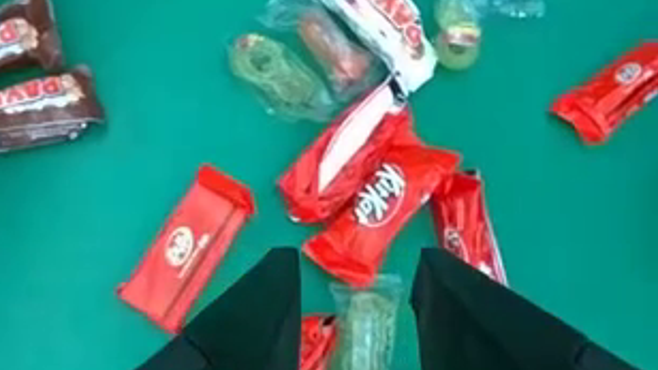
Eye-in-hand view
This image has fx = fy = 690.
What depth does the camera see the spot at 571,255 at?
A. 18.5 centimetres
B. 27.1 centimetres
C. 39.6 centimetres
C
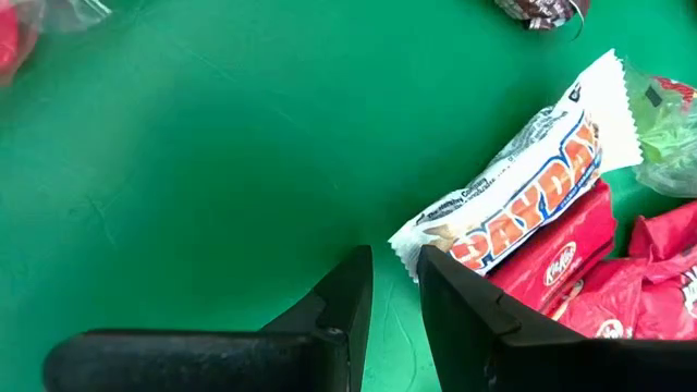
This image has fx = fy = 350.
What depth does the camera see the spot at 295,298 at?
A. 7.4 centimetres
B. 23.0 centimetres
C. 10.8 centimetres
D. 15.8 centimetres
C
